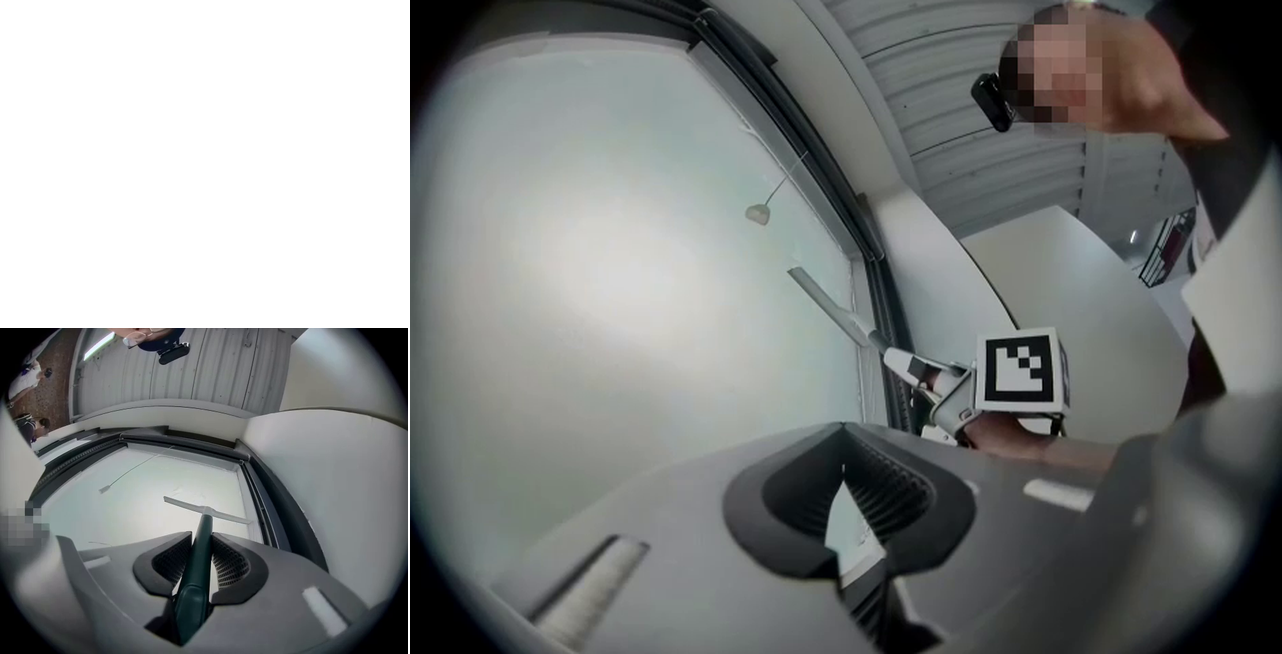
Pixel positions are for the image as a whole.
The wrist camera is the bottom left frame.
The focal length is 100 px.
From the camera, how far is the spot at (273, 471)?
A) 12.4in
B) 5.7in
A)
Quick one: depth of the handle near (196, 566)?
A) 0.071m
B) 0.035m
A)
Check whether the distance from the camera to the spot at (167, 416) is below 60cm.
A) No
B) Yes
A)
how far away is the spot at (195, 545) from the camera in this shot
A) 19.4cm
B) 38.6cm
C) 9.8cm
C)
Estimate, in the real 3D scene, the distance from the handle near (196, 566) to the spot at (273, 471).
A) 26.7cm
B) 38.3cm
B)
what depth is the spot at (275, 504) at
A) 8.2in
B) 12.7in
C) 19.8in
A)
